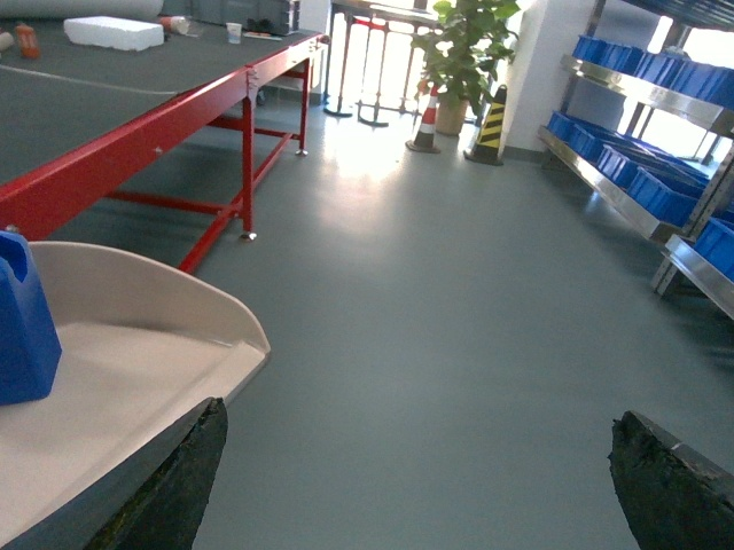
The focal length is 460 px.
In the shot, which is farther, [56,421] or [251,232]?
[251,232]

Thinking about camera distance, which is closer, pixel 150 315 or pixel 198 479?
pixel 198 479

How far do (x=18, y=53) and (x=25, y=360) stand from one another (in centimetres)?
172.1

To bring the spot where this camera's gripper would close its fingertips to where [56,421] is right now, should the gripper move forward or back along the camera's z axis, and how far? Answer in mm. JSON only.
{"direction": "forward", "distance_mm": 143}

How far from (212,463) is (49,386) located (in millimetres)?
226

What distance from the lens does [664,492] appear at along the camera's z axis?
0.260ft

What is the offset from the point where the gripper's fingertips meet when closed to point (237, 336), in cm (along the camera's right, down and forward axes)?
(-10.0, 1.2, 20.2)

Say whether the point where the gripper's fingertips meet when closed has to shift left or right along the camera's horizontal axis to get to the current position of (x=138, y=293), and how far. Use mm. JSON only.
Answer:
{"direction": "left", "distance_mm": 168}

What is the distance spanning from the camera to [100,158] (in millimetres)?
911

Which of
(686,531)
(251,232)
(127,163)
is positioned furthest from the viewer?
(251,232)

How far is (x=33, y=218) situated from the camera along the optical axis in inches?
29.74

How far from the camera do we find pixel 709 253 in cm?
203.6

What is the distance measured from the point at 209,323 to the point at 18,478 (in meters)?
0.125

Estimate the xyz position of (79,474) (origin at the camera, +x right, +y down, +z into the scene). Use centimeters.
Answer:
(-14.4, 9.3, 22.0)

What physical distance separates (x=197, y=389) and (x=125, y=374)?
4.8 centimetres

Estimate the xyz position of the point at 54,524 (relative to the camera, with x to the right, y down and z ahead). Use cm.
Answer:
(-4.4, 3.3, 6.3)

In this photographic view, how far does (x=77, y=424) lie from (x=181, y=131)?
118.7 centimetres

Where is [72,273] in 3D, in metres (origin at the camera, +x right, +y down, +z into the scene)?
(-0.196, -0.007, 0.294)

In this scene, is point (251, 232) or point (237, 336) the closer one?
point (237, 336)

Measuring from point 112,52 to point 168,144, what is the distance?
0.863 m

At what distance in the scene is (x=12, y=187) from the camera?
2.415 feet

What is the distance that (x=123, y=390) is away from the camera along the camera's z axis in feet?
0.875

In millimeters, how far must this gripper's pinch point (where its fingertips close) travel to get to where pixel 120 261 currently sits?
268

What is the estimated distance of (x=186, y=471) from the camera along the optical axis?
80mm

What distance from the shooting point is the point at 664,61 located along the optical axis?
2585mm

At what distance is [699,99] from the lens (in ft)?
7.357

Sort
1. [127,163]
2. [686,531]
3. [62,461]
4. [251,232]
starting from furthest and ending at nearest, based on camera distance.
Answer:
[251,232]
[127,163]
[62,461]
[686,531]
